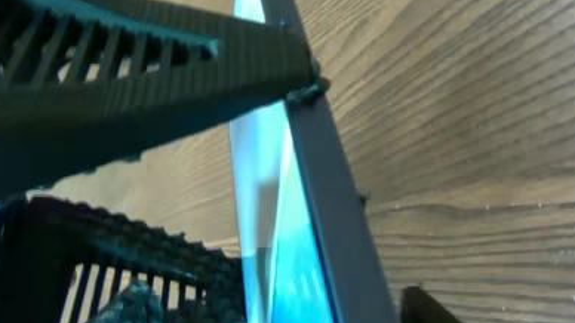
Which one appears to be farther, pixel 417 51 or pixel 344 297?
pixel 417 51

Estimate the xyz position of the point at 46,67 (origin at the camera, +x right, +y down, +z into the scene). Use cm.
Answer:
(-3.9, -1.5, 7.7)

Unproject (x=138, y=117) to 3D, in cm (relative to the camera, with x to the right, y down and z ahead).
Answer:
(-2.0, -0.6, 6.5)

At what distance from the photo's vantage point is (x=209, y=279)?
140mm

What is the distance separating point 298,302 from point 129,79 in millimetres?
43

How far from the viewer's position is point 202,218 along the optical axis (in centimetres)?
49.1

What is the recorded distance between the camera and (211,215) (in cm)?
47.3

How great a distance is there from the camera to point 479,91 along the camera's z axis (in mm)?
226

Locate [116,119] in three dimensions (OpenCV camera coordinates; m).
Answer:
(-0.023, -0.006, 0.064)

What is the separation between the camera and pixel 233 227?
1.403 ft

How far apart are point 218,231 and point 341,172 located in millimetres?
395

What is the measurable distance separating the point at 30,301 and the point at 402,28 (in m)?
0.229

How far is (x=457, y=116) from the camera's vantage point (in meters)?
0.236

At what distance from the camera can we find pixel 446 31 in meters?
0.247

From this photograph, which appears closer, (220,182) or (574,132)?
(574,132)

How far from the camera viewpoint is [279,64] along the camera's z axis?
80 millimetres

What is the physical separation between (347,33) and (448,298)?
0.179 m

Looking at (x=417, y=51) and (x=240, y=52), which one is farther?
(x=417, y=51)

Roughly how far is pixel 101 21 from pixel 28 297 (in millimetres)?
86

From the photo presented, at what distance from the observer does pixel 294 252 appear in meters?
0.080

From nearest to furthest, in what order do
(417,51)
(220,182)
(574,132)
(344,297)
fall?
(344,297)
(574,132)
(417,51)
(220,182)

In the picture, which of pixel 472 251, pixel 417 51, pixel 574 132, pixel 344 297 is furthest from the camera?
pixel 417 51
